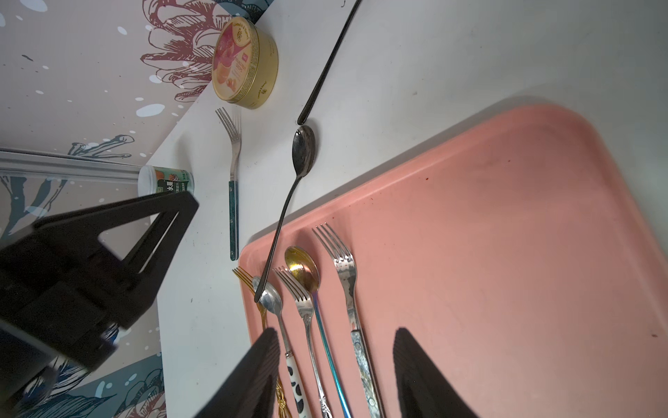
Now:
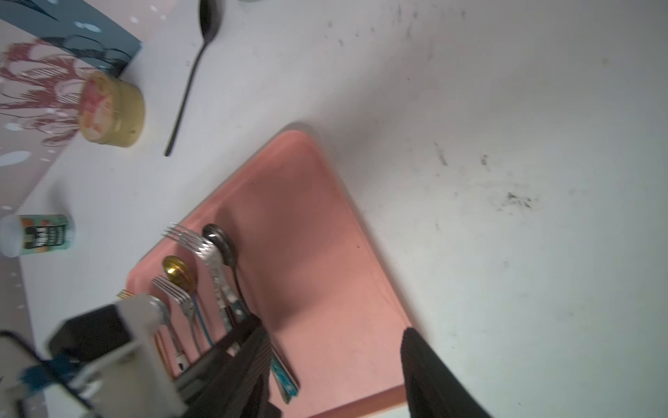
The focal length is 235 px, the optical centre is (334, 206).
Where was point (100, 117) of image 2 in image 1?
[235, 71]
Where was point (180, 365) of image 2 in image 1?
[288, 367]
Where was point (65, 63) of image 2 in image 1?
[206, 10]
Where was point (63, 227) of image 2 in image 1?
[185, 183]
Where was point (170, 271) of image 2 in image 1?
[296, 267]
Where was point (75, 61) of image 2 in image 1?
[215, 7]
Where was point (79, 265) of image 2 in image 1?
[194, 223]
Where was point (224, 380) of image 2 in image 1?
on the gripper
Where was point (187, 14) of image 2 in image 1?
out of view
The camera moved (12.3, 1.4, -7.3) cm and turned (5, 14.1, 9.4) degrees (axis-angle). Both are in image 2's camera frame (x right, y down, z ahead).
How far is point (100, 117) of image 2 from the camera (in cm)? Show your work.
Same point in image 1: (235, 71)
Lens distortion: small, but non-square pixels can throw off triangulation
Estimated depth ~ 34.2 cm
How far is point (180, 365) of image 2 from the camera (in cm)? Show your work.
Same point in image 1: (288, 367)
Lens distortion: small, but non-square pixels can throw off triangulation
Estimated depth ~ 32.0 cm
